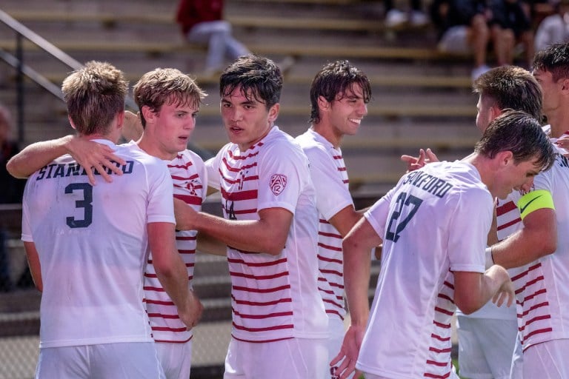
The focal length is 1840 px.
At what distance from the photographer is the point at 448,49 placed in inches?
986

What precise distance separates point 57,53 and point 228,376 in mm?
9356

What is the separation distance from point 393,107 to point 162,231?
55.8ft

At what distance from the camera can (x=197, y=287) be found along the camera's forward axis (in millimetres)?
14812

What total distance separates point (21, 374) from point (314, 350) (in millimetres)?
5866

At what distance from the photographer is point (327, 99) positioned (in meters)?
9.47

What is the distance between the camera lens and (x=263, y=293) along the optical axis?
316 inches

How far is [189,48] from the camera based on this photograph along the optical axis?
2209 centimetres

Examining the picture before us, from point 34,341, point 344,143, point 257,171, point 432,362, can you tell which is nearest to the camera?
point 432,362

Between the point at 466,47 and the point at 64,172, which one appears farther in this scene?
the point at 466,47

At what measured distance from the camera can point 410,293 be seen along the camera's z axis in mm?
6781

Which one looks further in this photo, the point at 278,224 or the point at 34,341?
the point at 34,341

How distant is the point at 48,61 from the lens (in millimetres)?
18703

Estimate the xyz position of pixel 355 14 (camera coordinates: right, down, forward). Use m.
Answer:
(1.00, -2.47, 25.97)

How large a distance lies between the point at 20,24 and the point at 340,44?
7.25m

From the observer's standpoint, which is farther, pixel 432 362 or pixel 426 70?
pixel 426 70

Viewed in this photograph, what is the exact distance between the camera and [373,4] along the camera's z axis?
86.7ft

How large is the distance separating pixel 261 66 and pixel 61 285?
68.3 inches

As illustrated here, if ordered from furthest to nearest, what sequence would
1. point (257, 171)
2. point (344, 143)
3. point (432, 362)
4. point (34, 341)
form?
point (344, 143) > point (34, 341) > point (257, 171) > point (432, 362)

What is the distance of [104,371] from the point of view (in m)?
6.95

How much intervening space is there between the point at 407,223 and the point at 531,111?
67.6 inches

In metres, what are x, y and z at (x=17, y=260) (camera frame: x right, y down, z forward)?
(-2.08, 0.55, 14.33)

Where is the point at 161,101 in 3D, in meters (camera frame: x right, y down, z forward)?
(-0.53, -0.37, 7.87)
